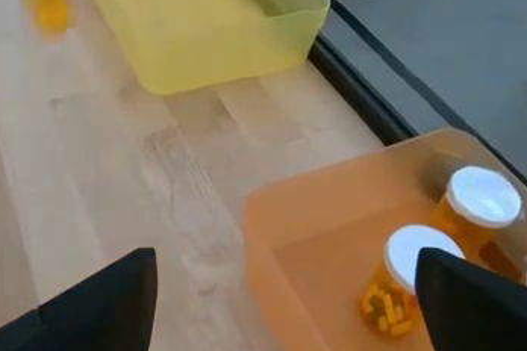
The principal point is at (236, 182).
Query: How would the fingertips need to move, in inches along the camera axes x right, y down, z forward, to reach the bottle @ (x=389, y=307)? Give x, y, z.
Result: (3.4, 2.4, 8.0)
